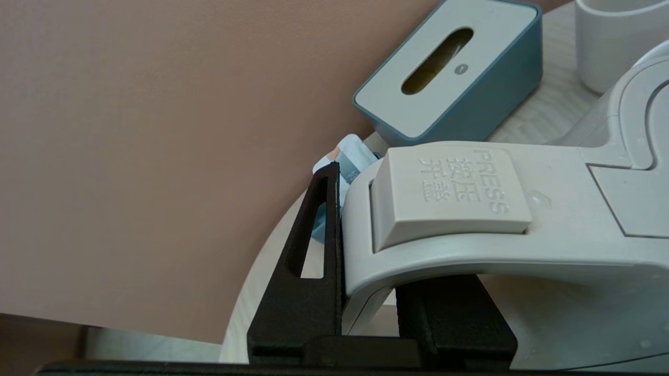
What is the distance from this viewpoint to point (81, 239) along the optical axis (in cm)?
43.3

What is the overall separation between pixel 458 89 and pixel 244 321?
0.384m

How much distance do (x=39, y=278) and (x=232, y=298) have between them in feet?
0.955

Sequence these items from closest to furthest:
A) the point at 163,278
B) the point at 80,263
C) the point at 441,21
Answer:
the point at 441,21, the point at 80,263, the point at 163,278

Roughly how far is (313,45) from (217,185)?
0.718 feet

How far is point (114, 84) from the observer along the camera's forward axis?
330 millimetres

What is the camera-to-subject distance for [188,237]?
1.649 ft

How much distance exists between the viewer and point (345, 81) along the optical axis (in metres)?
0.431

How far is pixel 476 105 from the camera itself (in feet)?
1.143

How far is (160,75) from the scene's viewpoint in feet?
1.118

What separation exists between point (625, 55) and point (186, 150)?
44.9 cm

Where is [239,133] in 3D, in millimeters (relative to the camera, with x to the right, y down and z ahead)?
(-118, -73, 420)

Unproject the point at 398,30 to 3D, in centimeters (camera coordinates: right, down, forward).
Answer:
(7.6, -19.7, 41.3)

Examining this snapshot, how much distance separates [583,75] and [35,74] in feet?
1.704

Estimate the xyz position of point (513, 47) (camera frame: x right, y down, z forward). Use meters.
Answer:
(0.174, -0.142, 0.331)

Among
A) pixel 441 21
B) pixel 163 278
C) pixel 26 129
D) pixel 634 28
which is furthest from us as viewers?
pixel 163 278

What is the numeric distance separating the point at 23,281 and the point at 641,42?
0.722 metres

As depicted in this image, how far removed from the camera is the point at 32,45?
0.936 feet

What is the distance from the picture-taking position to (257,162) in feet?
1.507

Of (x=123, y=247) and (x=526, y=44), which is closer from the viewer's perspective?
(x=526, y=44)

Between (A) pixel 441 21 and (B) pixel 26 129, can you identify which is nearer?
(B) pixel 26 129

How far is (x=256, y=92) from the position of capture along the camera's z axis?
0.392 m

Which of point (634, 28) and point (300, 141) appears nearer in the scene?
point (634, 28)
